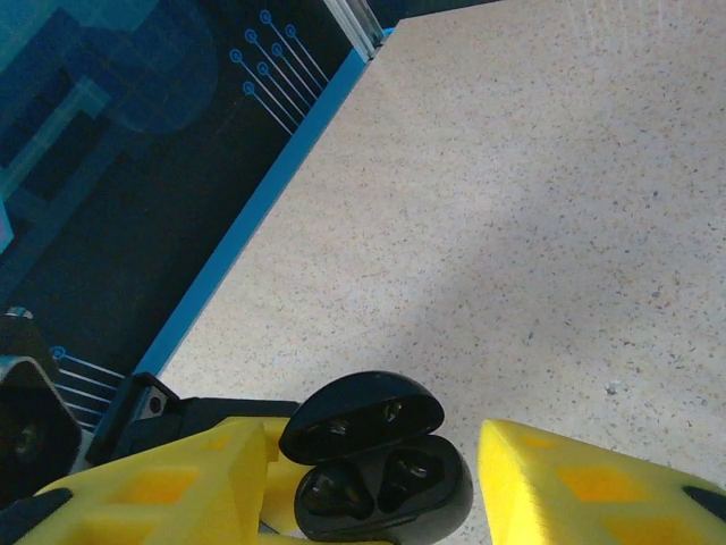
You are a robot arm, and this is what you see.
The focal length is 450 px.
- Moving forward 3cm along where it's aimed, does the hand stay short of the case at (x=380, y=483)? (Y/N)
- N
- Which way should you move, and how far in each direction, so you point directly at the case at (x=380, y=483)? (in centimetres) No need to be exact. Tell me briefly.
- The move is 0cm right and 3cm down.
